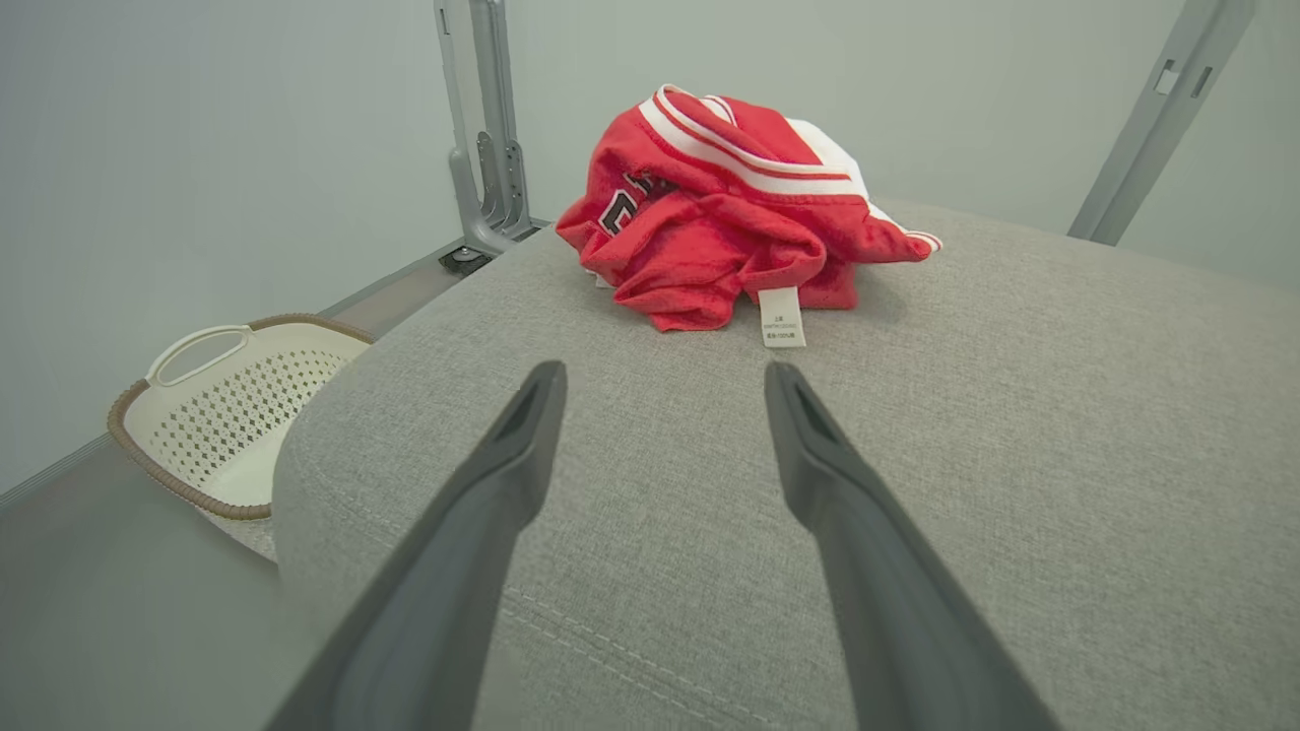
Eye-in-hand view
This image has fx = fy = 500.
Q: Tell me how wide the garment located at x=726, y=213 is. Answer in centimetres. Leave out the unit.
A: 16.2
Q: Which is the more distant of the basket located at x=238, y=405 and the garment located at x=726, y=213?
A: basket
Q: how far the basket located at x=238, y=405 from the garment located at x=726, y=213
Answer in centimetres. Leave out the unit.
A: 62.7
